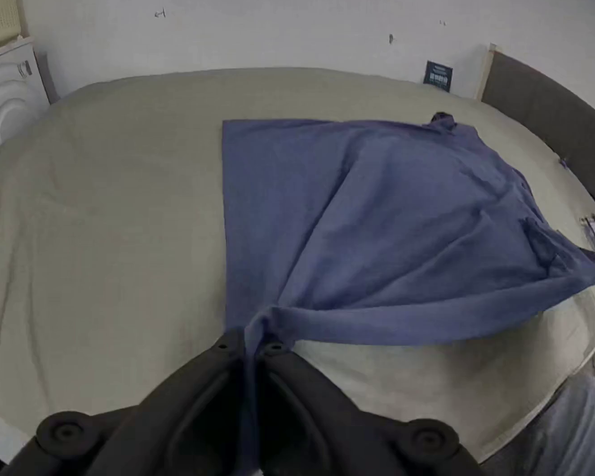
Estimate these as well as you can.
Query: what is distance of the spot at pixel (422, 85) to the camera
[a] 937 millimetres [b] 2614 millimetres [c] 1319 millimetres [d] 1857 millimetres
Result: [a] 937 millimetres
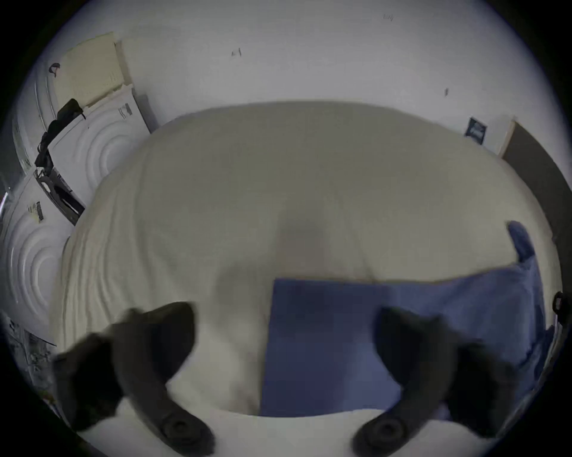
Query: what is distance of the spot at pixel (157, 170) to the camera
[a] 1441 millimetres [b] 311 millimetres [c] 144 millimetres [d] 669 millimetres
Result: [b] 311 millimetres
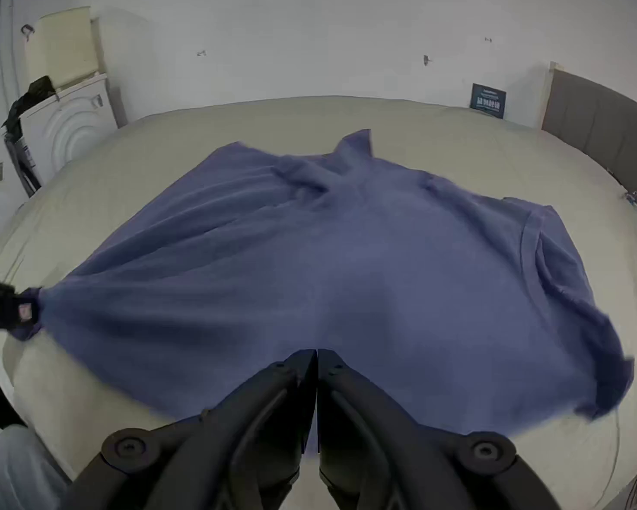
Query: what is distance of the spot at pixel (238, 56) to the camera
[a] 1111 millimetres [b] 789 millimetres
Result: [b] 789 millimetres
